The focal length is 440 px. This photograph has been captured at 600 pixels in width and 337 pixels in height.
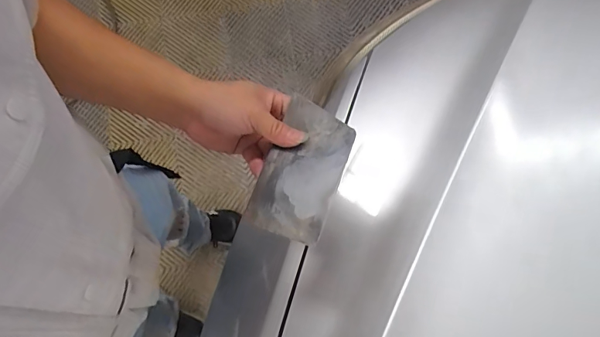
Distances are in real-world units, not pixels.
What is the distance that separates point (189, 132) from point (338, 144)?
0.14m

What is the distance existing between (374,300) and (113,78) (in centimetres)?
34.9

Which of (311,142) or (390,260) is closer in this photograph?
(311,142)

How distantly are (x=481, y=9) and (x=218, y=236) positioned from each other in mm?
979

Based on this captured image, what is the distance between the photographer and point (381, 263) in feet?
1.63

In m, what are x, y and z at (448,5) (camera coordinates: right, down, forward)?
(0.206, -0.227, 0.606)

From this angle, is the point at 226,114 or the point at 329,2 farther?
the point at 329,2

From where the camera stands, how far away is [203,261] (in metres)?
1.32

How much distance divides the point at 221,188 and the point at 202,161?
0.343 ft

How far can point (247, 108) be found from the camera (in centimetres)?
39.8

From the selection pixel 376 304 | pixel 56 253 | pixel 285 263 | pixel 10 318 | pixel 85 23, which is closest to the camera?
pixel 10 318

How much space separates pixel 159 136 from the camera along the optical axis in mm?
1350

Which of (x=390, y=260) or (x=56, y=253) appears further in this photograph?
(x=390, y=260)

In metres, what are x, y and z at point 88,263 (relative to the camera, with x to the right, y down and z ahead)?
(-0.156, 0.071, 0.323)

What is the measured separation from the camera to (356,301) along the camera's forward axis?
48.7 centimetres

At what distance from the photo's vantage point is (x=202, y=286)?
1.30 metres

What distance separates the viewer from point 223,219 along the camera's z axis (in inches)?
52.19

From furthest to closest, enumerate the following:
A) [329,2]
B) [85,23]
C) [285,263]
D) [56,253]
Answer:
1. [329,2]
2. [285,263]
3. [85,23]
4. [56,253]

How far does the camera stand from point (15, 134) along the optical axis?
0.23 meters

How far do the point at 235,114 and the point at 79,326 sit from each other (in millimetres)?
209

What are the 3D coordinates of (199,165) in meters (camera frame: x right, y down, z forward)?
(-0.315, -0.011, 1.373)

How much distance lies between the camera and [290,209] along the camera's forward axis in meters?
0.39

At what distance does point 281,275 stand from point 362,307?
0.10m
